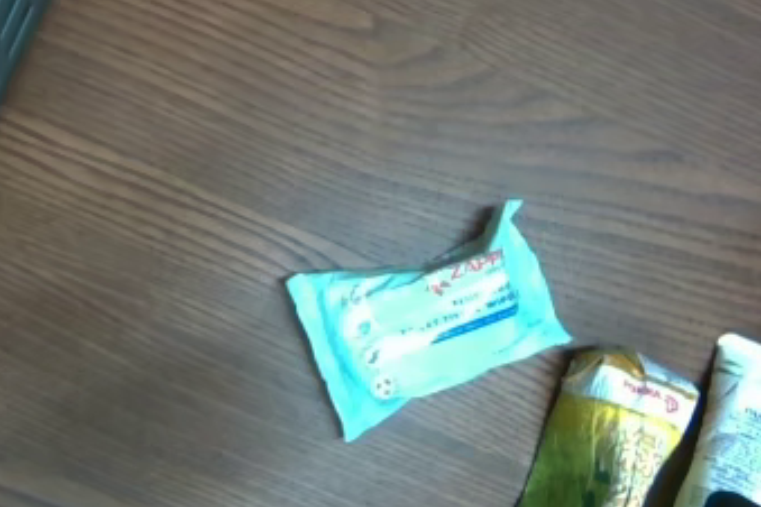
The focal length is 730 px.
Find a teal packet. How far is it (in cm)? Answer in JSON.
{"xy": [411, 330], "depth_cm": 35.0}
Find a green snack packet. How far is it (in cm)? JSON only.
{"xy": [616, 427], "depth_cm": 34.1}
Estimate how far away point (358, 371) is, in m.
0.35
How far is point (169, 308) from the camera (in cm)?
37.0
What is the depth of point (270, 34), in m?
0.38
